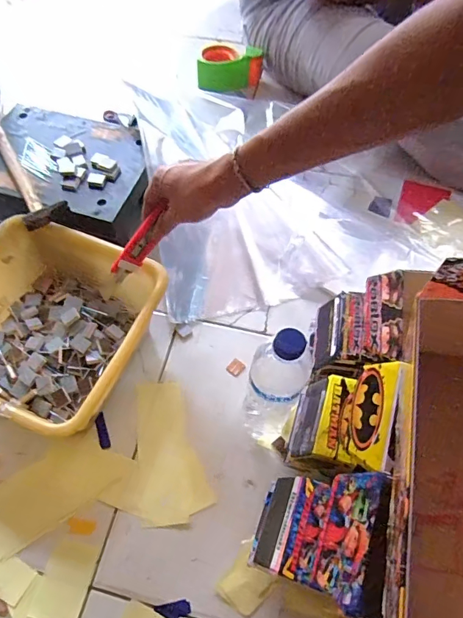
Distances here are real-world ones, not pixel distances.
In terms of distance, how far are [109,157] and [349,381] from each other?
485 millimetres

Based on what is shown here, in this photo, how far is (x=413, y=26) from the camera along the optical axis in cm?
31.5

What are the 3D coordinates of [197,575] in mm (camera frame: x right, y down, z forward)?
(-42, 328, 480)

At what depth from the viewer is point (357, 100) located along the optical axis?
0.35 meters

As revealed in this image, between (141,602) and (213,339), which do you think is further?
(213,339)

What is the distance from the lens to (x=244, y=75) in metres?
0.98

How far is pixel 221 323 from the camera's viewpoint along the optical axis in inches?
26.82

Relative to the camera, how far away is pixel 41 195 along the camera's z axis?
0.62 metres

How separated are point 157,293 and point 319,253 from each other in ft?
1.03

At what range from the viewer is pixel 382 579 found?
1.130 feet

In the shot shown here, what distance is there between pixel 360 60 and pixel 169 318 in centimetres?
41.6

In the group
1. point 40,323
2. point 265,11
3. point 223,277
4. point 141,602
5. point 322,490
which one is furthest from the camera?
point 265,11

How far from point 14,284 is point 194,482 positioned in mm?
398

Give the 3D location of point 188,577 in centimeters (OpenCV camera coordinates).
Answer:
(-5.3, 33.0, 47.8)

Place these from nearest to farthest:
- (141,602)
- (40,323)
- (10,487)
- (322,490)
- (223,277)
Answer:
(322,490)
(141,602)
(10,487)
(40,323)
(223,277)

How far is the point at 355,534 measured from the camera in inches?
14.46

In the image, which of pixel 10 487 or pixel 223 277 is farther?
pixel 223 277

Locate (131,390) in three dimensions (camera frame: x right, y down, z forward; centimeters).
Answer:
(-14.9, 12.3, 60.5)

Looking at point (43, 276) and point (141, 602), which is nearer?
point (141, 602)

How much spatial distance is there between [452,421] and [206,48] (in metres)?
0.94

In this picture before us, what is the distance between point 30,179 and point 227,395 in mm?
434

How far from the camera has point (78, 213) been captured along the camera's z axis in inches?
24.06

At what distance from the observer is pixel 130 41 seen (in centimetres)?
132.2
